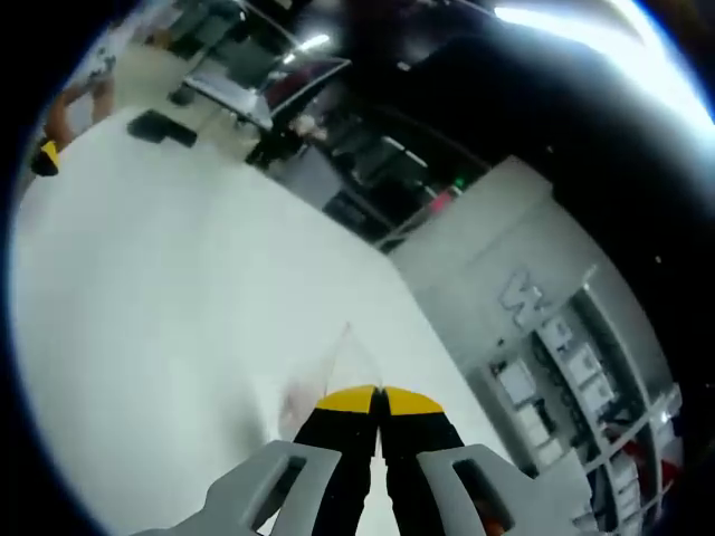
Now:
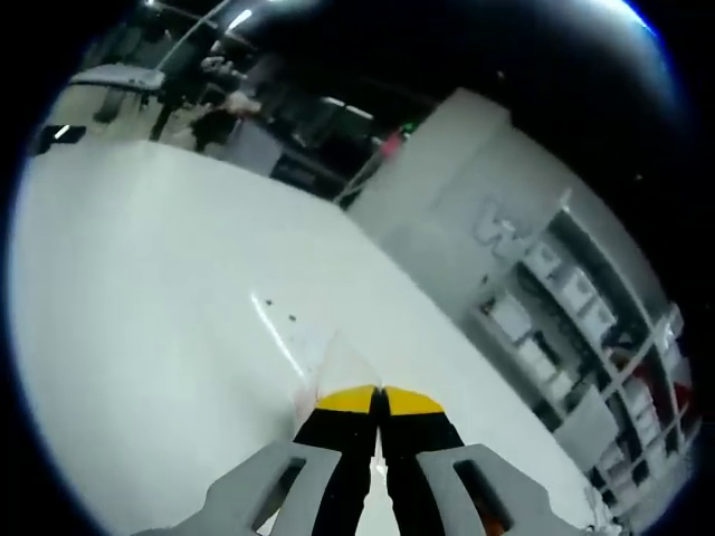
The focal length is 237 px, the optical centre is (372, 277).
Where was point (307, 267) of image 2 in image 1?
[367, 308]
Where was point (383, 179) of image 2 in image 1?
[427, 231]
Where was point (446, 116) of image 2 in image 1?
[496, 181]
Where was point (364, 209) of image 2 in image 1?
[404, 257]
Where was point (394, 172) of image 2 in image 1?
[438, 227]
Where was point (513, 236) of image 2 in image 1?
[535, 306]
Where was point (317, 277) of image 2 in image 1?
[373, 317]
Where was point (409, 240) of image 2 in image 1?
[439, 294]
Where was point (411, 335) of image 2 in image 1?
[427, 373]
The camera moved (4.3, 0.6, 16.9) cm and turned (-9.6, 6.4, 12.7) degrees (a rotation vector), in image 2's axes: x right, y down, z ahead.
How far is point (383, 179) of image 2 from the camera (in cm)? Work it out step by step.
Match in image 1: (427, 231)
Lens distortion: too large to triangulate
Estimated depth ~ 244.5 cm
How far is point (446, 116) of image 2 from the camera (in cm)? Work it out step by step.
Match in image 1: (496, 181)
Lens distortion: too large to triangulate
Estimated depth ~ 212.6 cm
